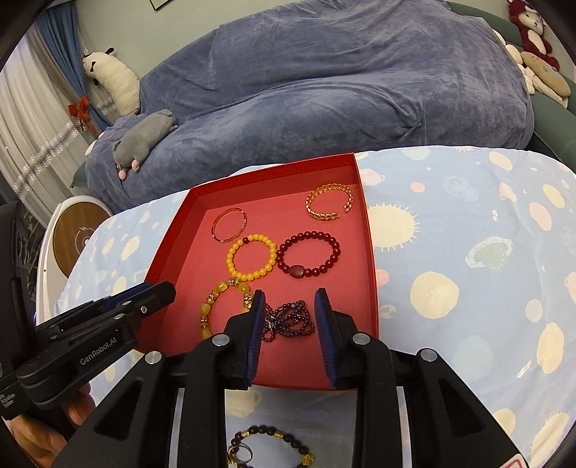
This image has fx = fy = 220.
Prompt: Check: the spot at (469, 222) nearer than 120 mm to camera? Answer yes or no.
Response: no

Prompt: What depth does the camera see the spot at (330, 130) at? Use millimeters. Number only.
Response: 672

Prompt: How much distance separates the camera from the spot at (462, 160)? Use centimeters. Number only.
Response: 24.9

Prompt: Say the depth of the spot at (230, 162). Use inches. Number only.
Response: 31.2

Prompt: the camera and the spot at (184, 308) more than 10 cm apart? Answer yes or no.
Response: yes

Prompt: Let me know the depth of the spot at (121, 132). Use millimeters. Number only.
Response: 1005

